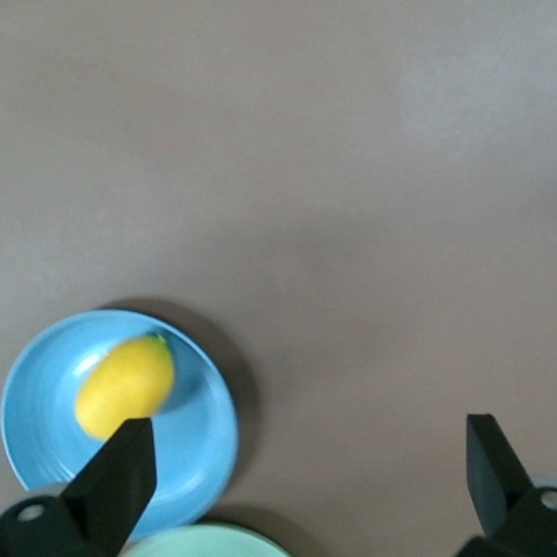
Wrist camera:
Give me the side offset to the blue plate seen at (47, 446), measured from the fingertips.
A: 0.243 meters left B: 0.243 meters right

A

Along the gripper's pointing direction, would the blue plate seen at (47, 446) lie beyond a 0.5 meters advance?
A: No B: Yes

A

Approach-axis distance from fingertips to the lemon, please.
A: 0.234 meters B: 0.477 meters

A

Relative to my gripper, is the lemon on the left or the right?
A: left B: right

A

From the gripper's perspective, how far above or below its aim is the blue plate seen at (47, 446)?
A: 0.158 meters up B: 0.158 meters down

B

